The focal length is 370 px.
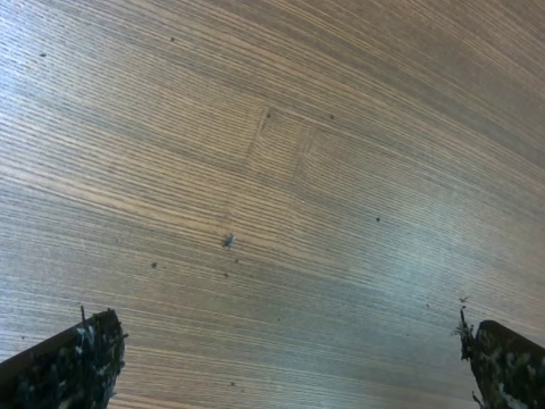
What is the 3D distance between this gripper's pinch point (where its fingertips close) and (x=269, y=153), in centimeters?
17.4

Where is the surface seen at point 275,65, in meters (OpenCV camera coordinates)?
(0.002, -0.092, 0.245)

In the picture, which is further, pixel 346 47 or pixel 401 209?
pixel 401 209

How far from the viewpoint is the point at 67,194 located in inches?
9.09

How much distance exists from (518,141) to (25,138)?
1.197 feet

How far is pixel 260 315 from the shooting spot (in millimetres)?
276

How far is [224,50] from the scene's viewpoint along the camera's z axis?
0.236 meters

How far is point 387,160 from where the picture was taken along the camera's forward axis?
277 millimetres

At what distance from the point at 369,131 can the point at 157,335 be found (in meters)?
0.210

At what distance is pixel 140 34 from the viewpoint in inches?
8.80

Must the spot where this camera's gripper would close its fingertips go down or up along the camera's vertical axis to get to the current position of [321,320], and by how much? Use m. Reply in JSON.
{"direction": "down", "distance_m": 0.058}

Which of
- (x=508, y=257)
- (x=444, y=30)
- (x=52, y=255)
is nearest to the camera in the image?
(x=52, y=255)

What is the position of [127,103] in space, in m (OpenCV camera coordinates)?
(-0.086, -0.061, 0.229)

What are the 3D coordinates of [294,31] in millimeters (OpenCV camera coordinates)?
(15, -115, 243)

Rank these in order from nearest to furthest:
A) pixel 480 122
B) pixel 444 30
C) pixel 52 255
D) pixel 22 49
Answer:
pixel 22 49
pixel 52 255
pixel 444 30
pixel 480 122

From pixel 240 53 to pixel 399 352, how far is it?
274 millimetres

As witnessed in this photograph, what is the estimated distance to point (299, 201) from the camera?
0.875 ft

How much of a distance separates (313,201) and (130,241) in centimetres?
12.7

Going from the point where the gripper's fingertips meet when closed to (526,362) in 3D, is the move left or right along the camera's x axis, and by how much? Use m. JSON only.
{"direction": "right", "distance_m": 0.045}

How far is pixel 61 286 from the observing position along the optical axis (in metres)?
0.240

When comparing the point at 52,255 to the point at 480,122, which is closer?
the point at 52,255

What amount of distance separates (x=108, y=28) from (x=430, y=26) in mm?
219

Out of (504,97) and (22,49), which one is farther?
(504,97)

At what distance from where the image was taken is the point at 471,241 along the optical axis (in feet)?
1.021

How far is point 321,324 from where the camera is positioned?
29.0 centimetres

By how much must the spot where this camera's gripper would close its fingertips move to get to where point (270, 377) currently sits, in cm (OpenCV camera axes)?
(-0.8, 10.2, 19.3)

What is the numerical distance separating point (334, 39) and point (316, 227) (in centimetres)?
13.3
